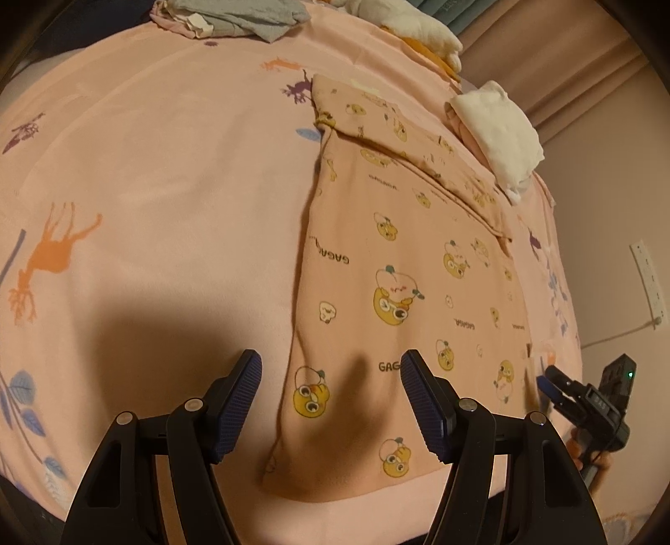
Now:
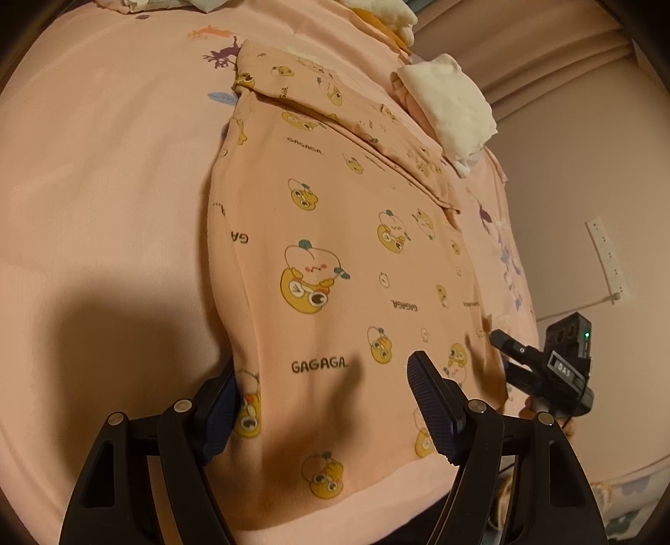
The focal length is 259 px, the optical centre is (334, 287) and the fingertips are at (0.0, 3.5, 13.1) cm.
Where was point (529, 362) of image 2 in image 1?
[572, 394]
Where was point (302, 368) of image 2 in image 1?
[387, 368]
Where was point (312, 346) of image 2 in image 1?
[394, 351]
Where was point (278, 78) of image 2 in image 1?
[353, 116]
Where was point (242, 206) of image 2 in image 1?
[340, 234]
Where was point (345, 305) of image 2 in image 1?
[420, 321]
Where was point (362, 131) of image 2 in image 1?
[427, 166]
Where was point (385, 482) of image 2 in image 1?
[438, 472]
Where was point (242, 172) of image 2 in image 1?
[338, 206]
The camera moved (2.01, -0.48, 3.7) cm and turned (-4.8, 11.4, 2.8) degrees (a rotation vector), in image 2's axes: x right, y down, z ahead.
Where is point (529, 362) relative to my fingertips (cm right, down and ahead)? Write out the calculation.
Same point in image 1: (572, 394)
Lens distortion: too large to triangulate
Estimated depth ~ 20.3 cm
Right of the camera ~ 20.2 cm
Down from the camera ~ 7.8 cm
From the fingertips = (right, down, depth) - fingertips = (20.2, 7.8, 20.3) - (0.0, 3.5, 13.1) = (20.2, 4.3, 7.2) cm
Is that point where the fingertips would close? no
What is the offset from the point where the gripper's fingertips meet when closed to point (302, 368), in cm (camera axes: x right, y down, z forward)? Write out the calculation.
Same point in image 1: (387, 368)
Lens distortion: too large to triangulate
Estimated depth ~ 12.6 cm
Right of the camera ~ -1.6 cm
Down from the camera ~ 4.1 cm
From the fingertips = (right, down, depth) - fingertips = (-1.6, 4.1, 12.6) - (0.0, 3.5, 13.1) = (-1.6, 0.6, -0.5) cm
Is that point where the fingertips would close? yes
